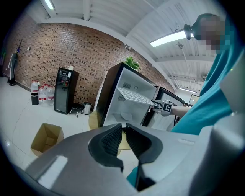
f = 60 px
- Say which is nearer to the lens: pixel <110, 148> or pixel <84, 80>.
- pixel <110, 148>
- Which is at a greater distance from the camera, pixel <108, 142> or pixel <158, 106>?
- pixel <158, 106>
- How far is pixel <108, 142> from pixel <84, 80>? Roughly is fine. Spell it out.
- one thousand nine hundred nineteen millimetres
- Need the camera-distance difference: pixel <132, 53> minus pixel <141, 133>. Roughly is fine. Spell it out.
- one thousand seven hundred forty-four millimetres
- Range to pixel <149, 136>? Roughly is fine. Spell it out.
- fifty-nine millimetres
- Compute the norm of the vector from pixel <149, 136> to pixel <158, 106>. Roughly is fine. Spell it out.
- three hundred eighty-five millimetres
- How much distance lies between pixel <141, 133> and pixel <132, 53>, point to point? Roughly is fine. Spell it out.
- two thousand three hundred eighty-two millimetres
